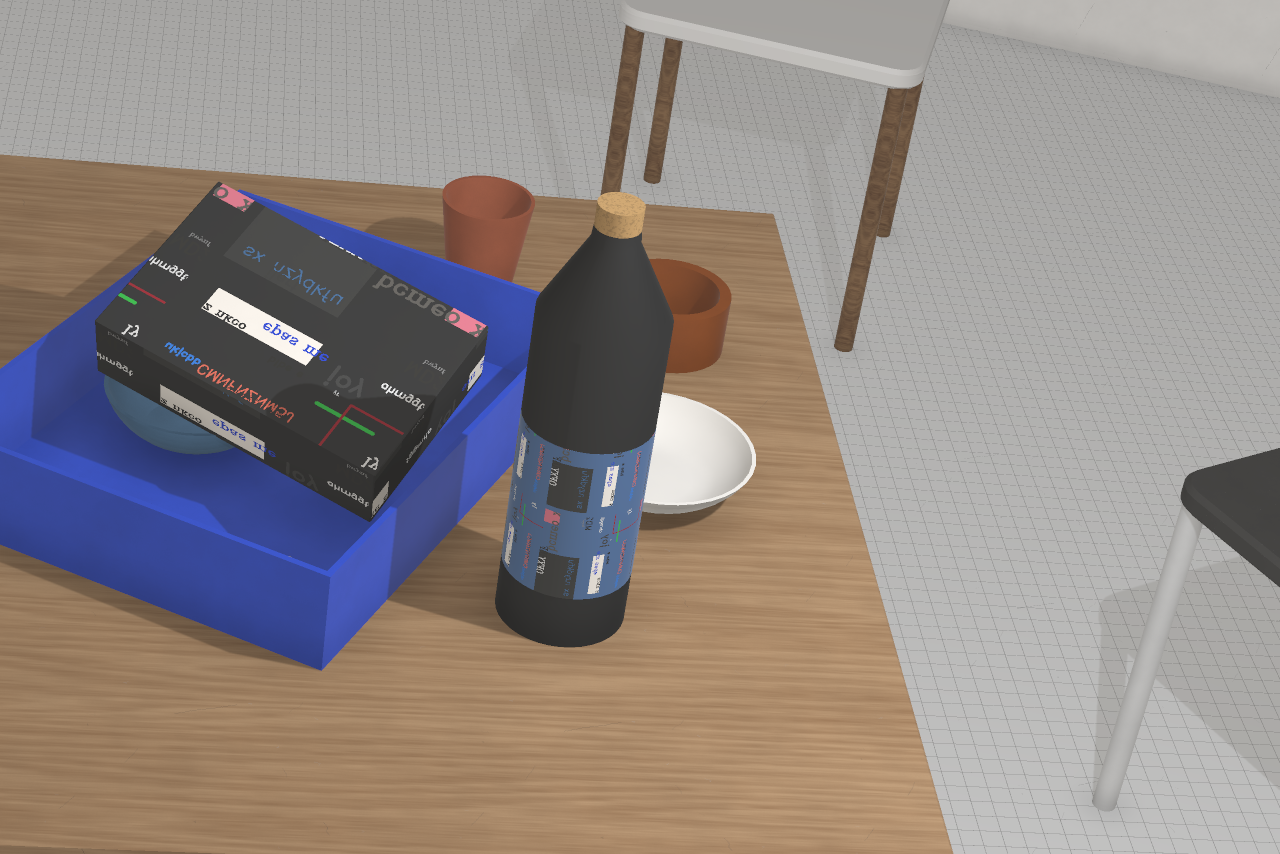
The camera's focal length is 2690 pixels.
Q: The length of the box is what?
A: I'd say 0.8 ft.
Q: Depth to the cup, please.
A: It's roughly 6.8 ft from the lens.
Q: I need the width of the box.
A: It measures about 0.5 ft.
